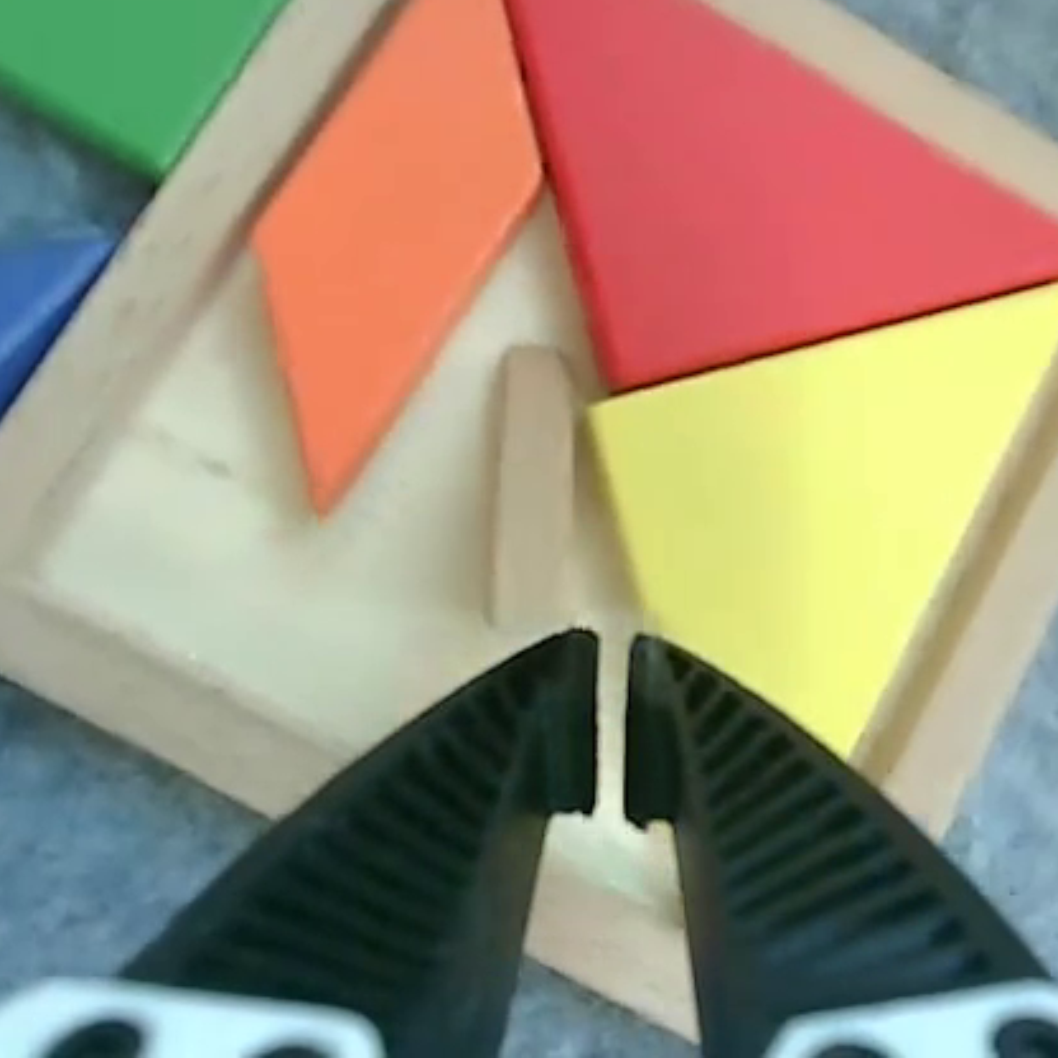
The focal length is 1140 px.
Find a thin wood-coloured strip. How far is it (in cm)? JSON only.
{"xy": [525, 484], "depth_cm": 14.5}
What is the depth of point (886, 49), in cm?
15.1
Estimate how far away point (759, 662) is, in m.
0.140
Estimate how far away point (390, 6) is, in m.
0.142
